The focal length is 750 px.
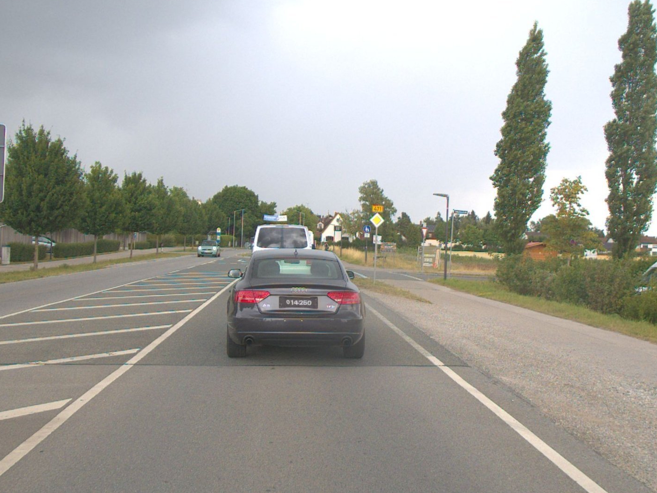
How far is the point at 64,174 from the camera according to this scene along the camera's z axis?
39933 millimetres

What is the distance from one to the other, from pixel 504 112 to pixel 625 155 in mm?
7990

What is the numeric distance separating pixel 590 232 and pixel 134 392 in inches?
1144

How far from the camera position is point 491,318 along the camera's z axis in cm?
1786

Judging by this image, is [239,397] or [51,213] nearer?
[239,397]

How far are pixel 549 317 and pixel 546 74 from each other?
32259 mm

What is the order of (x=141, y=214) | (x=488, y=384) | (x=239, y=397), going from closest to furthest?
(x=239, y=397), (x=488, y=384), (x=141, y=214)

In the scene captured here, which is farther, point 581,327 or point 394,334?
point 581,327

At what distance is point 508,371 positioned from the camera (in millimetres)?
9751

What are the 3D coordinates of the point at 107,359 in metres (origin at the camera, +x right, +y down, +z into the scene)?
(-2.79, 1.36, 9.45)

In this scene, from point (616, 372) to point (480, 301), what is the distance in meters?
14.0

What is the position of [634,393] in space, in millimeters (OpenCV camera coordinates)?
(3541, 1621, 8850)

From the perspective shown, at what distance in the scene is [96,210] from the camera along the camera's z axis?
51.2m

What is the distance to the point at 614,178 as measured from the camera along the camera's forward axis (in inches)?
1918

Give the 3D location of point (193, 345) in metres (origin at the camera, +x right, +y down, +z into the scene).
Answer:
(-1.95, 1.36, 10.78)

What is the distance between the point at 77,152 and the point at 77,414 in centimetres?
3680

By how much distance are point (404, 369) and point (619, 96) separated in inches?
1792

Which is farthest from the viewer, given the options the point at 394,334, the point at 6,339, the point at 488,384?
the point at 394,334

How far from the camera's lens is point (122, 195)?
52.7 m

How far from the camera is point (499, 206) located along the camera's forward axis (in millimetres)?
49626

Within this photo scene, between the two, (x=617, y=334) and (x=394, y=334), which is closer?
(x=394, y=334)

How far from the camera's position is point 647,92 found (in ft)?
159

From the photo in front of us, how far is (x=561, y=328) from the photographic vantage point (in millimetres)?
16395
